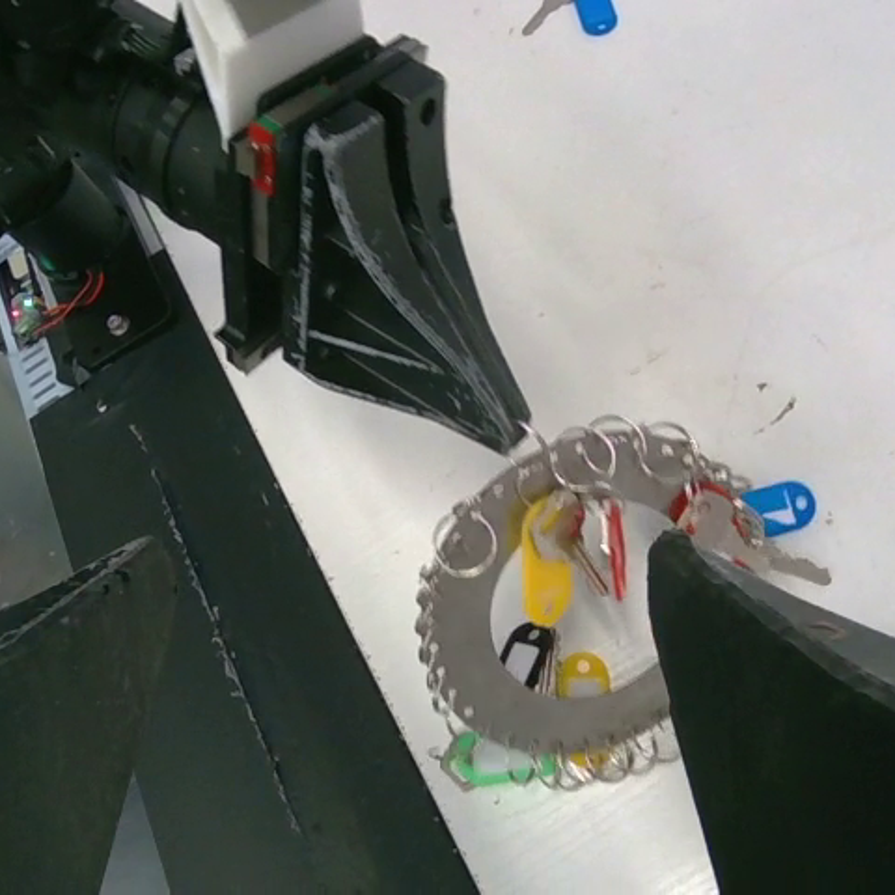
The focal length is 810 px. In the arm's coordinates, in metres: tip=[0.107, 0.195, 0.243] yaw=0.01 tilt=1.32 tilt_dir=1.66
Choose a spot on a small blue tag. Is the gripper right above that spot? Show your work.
Small blue tag: pixel (784, 502)
Spot straight below the gripper: (558, 705)
Offset right in the picture ≈ 0.106 m
Offset up in the picture ≈ 0.083 m
Picture right, in the arm's axes = (cos(yaw), sin(yaw)) = (cos(0.01), sin(0.01)) = (1.000, 0.010)
Picture up, in the arm's axes = (-sin(yaw), cos(yaw)) = (-0.010, 1.000)
Move = offset right × picture right + offset up × picture up = 0.106 × (1.000, 0.010) + 0.083 × (-0.010, 1.000) = (0.105, 0.084) m
New position = tip + move = (0.107, 0.195) + (0.105, 0.084) = (0.212, 0.279) m
Length of the move = √(0.105² + 0.084²) = 0.134 m
Lined up (within 0.02 m)? 0.134 ≥ 0.02, so no
